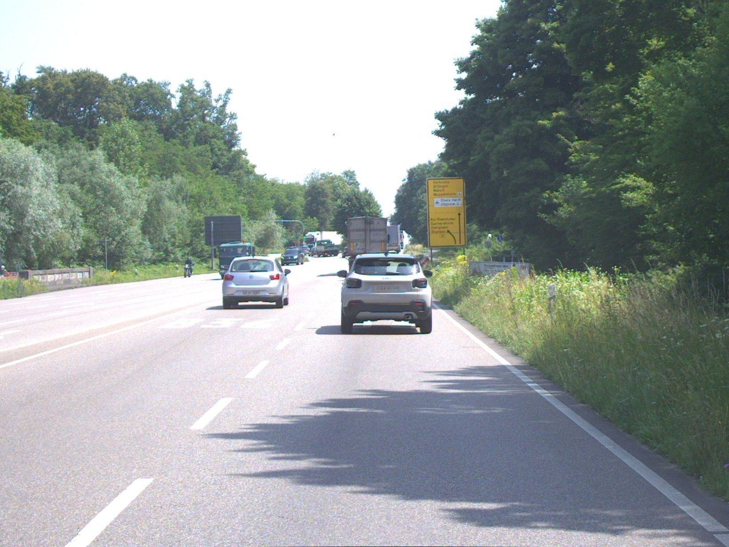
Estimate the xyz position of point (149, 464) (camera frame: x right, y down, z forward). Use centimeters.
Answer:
(-160, 141, 1162)

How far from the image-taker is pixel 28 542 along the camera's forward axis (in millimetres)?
8541

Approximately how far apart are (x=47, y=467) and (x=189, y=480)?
4.25 feet

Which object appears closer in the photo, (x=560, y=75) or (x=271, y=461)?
(x=271, y=461)

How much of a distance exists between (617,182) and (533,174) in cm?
1439

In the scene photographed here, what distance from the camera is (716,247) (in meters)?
48.6

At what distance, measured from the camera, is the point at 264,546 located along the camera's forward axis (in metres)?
8.37

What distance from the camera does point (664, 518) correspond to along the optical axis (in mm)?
9198

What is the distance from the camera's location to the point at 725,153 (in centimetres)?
3888

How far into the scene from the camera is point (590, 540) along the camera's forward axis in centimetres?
855

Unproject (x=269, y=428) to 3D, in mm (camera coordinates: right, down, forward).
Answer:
(-858, 1377, 14026)

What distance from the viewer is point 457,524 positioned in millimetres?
9028

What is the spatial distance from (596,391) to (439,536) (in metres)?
7.60

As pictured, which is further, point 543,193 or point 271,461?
point 543,193

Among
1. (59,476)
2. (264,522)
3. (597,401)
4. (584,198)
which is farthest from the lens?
(584,198)

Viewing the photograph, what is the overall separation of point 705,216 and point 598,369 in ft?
105

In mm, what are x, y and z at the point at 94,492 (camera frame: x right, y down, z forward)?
(-1763, 1421, 10225)

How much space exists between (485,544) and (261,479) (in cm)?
286

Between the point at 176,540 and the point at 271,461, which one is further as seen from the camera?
the point at 271,461

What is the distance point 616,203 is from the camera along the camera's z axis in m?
63.2

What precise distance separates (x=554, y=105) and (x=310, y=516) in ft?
231

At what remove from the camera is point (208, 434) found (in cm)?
1362

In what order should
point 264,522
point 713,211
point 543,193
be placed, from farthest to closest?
1. point 543,193
2. point 713,211
3. point 264,522
